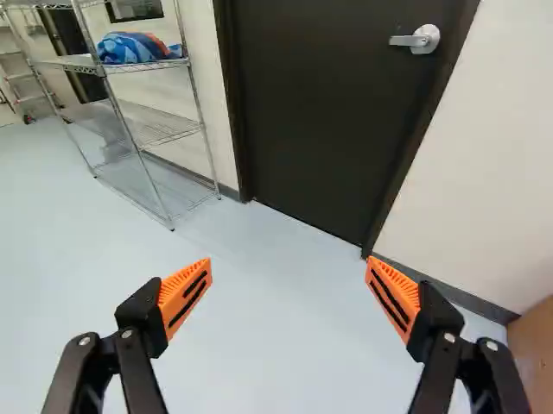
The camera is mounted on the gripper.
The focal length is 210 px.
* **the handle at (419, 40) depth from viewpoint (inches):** 23
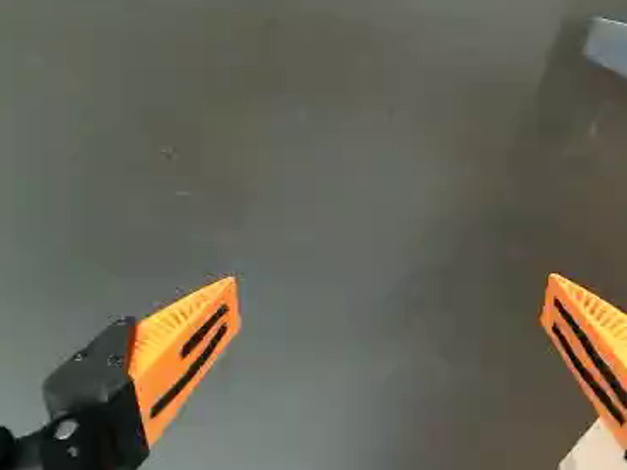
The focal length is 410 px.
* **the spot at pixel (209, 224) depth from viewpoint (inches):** 10
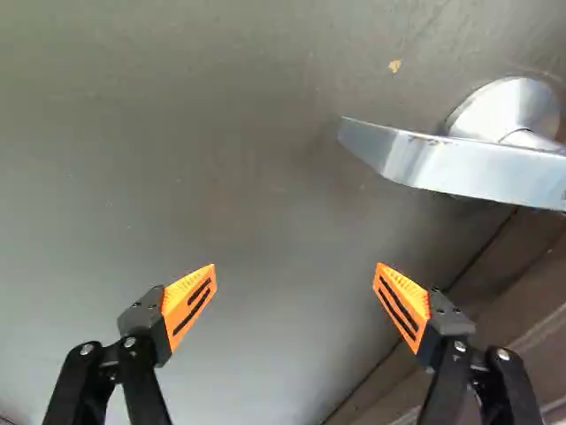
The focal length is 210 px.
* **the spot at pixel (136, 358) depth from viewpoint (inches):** 4
